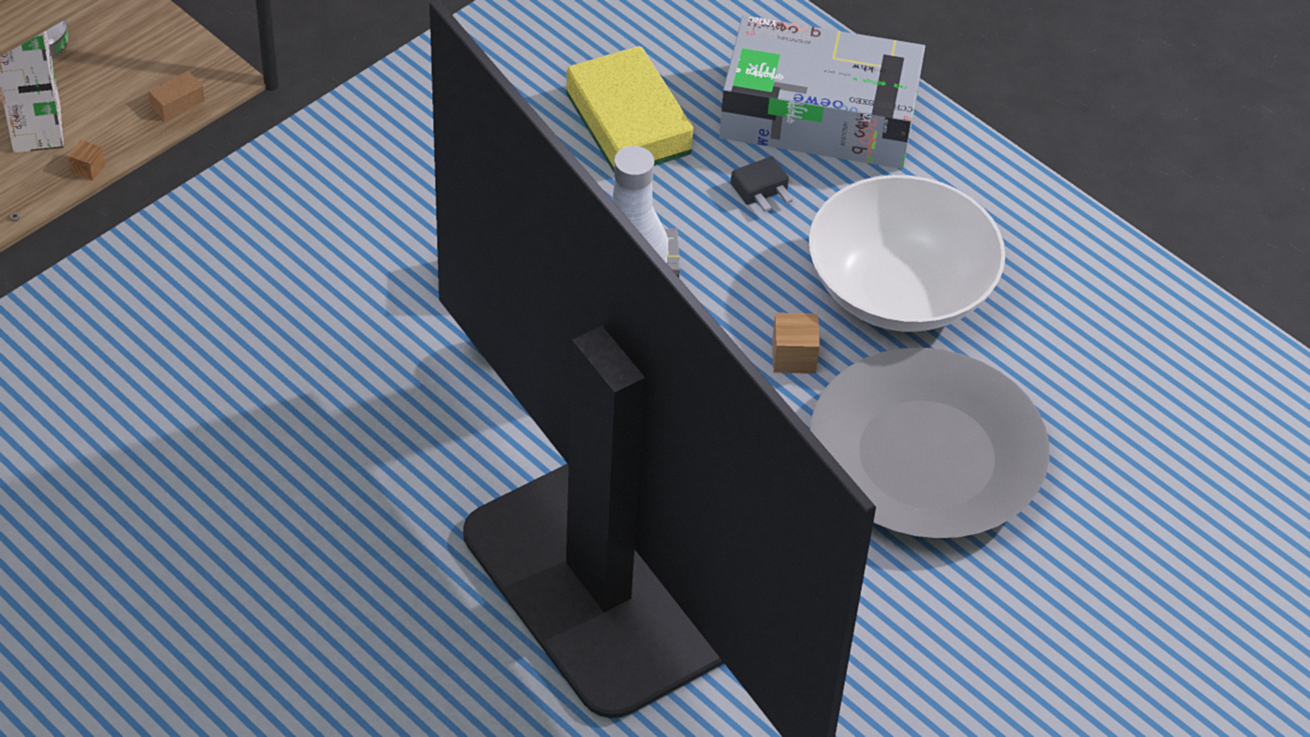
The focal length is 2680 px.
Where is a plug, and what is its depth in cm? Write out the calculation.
Pixel: (761, 182)
Edges: (739, 194), (788, 176)
Size in the image = sqrt((788 - 739)**2 + (194 - 176)**2) = 52 px
Physical size ~ 4.6 cm
Distance = focal length * physical size / size in the image = 2680 * 4.6 / 52 = 237.1 cm
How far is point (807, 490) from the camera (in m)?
1.700
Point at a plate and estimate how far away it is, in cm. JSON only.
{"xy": [934, 440], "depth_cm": 217.5}
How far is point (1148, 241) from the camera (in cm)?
233.0
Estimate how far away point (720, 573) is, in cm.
188.4
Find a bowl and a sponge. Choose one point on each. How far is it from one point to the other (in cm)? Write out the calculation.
Bowl: pixel (906, 252), depth ~ 230.4 cm
Sponge: pixel (629, 107), depth ~ 235.9 cm
Gap in the image plane ~ 27.2 cm
Depth gap = 235.9 - 230.4 = 5.5 cm
Total distance = sqrt(gap in the image plane**2 + depth gap**2) = sqrt(27.2**2 + 5.5**2) = 27.8 cm
